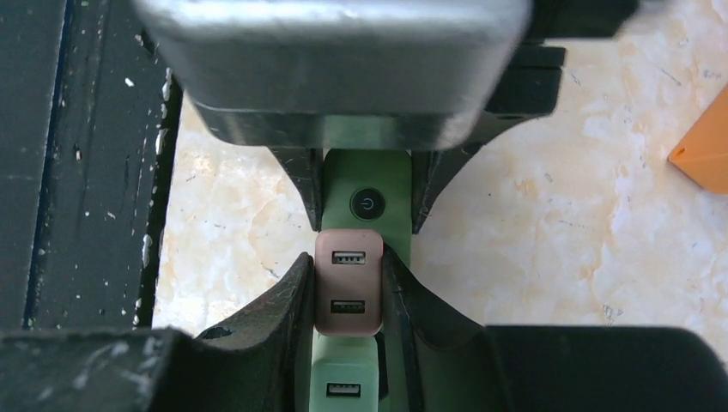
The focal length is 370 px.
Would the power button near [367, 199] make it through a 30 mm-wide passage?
Yep
